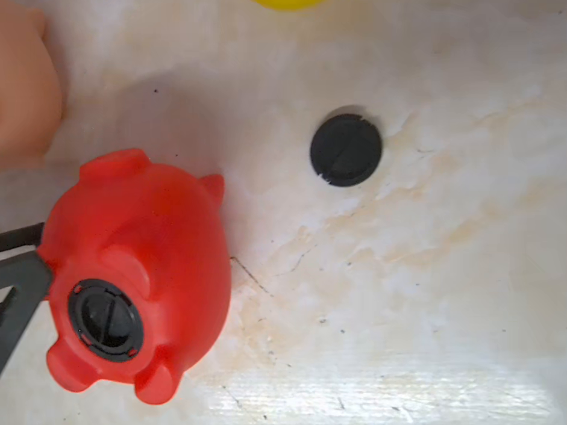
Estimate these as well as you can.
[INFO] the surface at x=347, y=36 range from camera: 9.8 inches
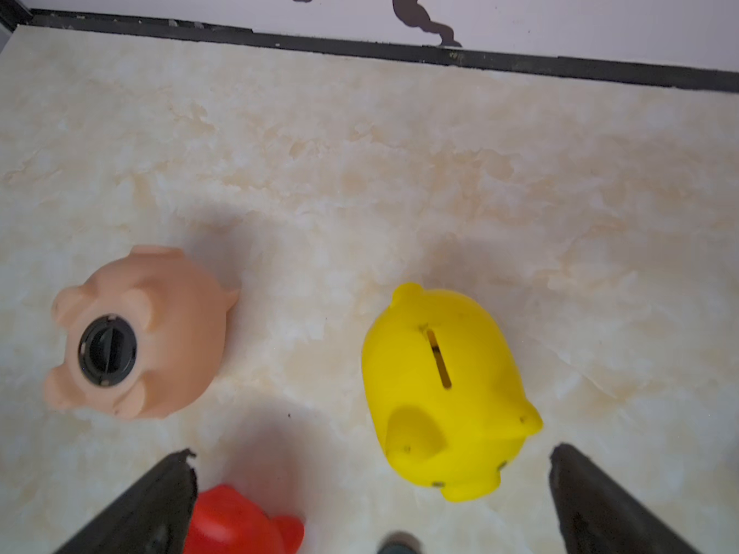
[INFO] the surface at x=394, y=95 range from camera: 15.0 inches
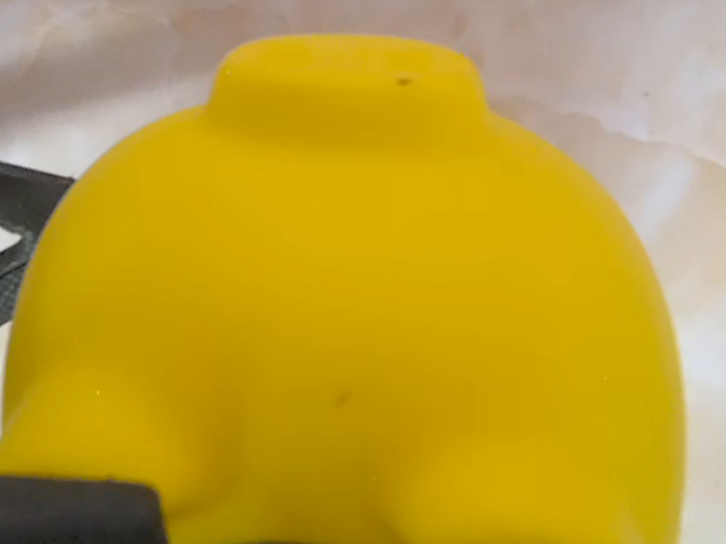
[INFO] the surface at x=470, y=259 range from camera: 3.6 inches
